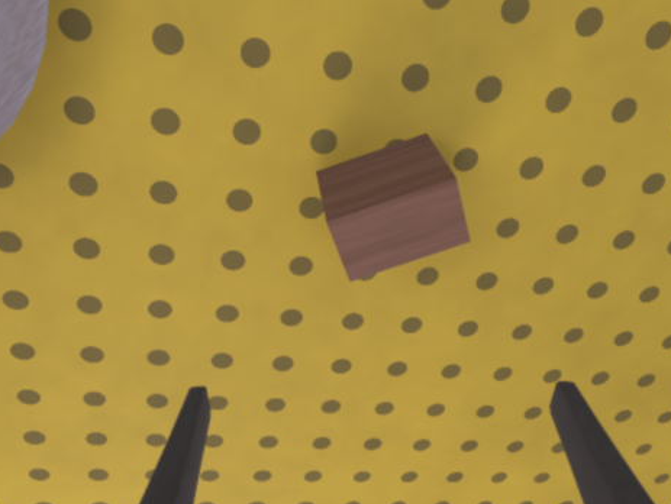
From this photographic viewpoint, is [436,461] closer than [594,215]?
No

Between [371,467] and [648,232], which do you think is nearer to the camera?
[648,232]

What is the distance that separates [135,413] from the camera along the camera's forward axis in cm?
35.2

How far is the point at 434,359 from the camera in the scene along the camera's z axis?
14.05 inches

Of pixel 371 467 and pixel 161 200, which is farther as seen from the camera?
pixel 371 467

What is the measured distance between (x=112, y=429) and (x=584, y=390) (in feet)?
1.02

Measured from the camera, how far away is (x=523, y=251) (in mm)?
318

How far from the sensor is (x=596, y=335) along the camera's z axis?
36.2cm

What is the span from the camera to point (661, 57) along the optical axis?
0.26 m

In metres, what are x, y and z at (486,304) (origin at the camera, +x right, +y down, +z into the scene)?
(0.088, 0.031, 0.337)

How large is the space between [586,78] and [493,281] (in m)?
0.12

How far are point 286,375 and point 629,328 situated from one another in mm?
218

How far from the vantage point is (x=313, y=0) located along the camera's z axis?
23.3 cm

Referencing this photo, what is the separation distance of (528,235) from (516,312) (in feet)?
0.18

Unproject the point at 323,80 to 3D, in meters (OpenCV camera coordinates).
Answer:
(-0.005, -0.076, 0.251)

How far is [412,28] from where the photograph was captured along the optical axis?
24.3 centimetres

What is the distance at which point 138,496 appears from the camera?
39.6 centimetres

